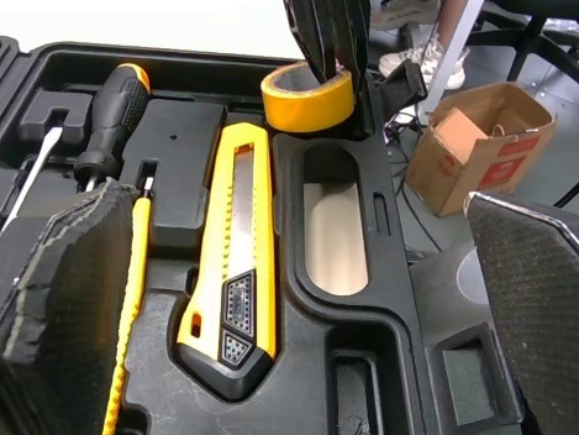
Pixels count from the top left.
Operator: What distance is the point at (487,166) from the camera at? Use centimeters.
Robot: About 110.0 centimeters from the camera.
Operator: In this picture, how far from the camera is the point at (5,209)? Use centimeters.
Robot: Roughly 20.0 centimeters.
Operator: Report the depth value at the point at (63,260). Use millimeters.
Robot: Approximately 63 millimeters.
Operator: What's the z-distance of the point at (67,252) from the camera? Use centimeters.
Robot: About 6.4 centimeters.
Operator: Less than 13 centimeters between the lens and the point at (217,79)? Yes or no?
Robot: No
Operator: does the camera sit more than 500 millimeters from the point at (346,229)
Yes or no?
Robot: No
